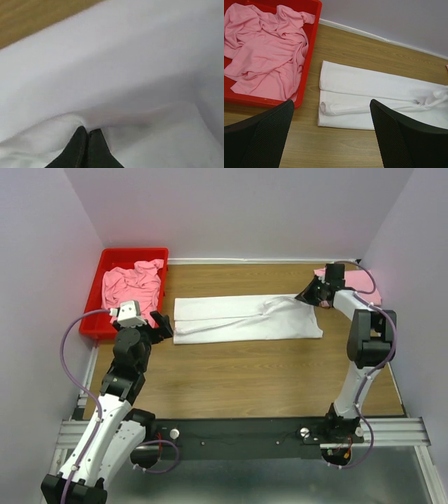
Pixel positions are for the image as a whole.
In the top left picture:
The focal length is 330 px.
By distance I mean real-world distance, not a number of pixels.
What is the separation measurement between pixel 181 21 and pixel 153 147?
0.247 feet

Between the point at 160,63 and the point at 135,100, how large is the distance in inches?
1.13

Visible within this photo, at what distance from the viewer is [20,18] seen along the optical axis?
9.78 inches

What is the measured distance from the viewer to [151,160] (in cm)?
20.0

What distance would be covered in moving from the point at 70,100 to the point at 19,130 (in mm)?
71

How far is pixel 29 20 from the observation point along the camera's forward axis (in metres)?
0.244

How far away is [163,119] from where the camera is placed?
0.192 meters

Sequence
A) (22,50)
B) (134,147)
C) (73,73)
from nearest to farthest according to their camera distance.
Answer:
(134,147), (73,73), (22,50)

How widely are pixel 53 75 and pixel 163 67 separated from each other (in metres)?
0.090

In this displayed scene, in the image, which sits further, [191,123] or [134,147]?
[134,147]

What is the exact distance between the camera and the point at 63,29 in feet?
0.743

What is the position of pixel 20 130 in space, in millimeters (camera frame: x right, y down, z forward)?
(-78, 40, 278)

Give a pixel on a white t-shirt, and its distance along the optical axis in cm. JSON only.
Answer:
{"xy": [167, 55], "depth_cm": 18.6}

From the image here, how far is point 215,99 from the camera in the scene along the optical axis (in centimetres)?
17.5

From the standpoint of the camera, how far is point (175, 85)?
0.186 m

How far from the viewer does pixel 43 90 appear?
0.252 meters

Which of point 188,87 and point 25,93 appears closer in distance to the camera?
point 188,87

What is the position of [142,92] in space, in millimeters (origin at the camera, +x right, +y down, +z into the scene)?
(18, 5, 200)
